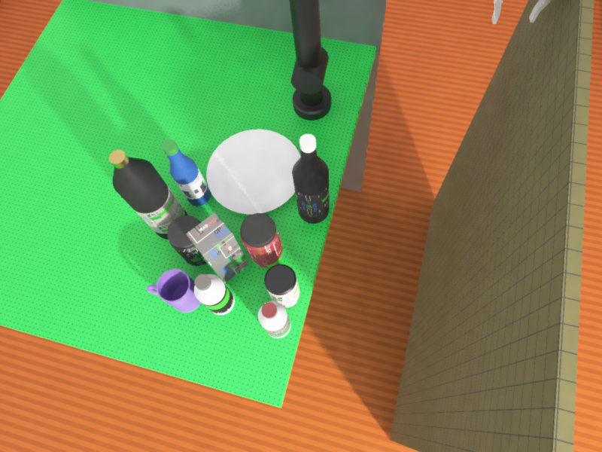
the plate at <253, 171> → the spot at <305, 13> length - 0.399 m
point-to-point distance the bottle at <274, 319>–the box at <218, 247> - 0.178 m
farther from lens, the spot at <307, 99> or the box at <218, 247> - the spot at <307, 99>
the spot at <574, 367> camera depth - 0.508 m
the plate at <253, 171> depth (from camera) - 1.162 m
